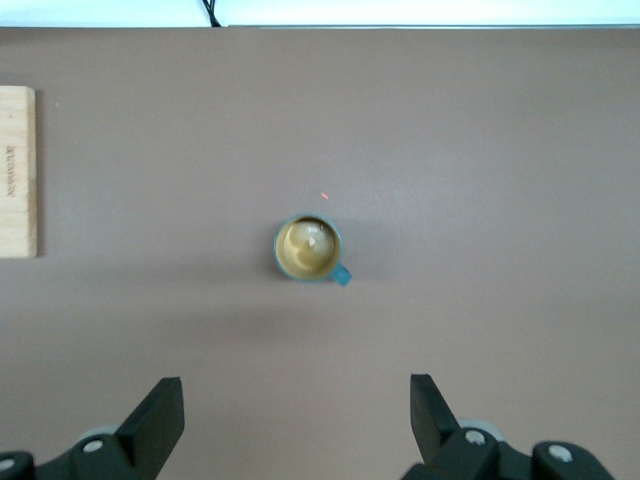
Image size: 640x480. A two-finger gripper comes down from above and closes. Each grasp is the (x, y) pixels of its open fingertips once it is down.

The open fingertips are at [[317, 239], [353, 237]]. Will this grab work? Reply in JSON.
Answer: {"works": true}

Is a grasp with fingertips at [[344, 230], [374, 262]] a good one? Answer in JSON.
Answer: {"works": false, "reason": "finger_hits_object"}

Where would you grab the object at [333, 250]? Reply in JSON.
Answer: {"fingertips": [[315, 257], [345, 289]]}

